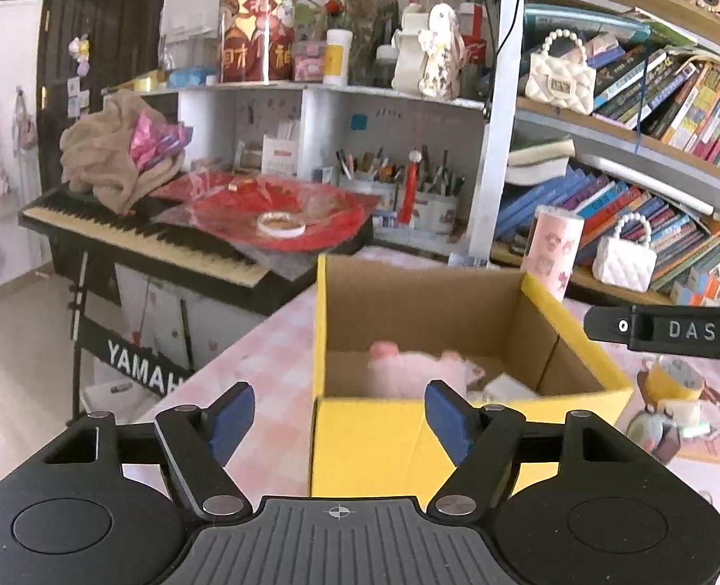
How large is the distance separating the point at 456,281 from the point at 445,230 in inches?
18.51

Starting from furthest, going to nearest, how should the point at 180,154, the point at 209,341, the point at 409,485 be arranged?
1. the point at 209,341
2. the point at 180,154
3. the point at 409,485

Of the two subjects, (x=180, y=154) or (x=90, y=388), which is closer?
(x=180, y=154)

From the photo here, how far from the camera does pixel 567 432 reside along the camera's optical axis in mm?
81

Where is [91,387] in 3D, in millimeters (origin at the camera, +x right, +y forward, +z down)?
(-860, 1042, 307)

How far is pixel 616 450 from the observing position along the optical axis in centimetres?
7.1

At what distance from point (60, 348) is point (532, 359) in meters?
1.79

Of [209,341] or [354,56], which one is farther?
[209,341]

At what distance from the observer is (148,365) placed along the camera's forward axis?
92.1cm

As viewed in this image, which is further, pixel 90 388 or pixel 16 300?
pixel 16 300

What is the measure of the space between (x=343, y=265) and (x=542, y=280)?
0.34m

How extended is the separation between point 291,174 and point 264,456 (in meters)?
0.71

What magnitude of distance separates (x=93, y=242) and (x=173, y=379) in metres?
0.40

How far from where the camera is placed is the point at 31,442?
0.94 meters

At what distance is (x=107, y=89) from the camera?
1173 millimetres

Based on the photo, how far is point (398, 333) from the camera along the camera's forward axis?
0.44m

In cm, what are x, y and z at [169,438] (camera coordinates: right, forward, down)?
(-4.2, 7.7, 3.3)

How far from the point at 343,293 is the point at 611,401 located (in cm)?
27.4

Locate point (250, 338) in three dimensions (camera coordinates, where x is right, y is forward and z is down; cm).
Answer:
(-12.7, 44.7, 5.3)

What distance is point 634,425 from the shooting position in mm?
330

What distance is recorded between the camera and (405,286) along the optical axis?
1.349 ft

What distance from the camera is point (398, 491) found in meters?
0.26

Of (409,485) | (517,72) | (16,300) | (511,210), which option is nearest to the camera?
(409,485)
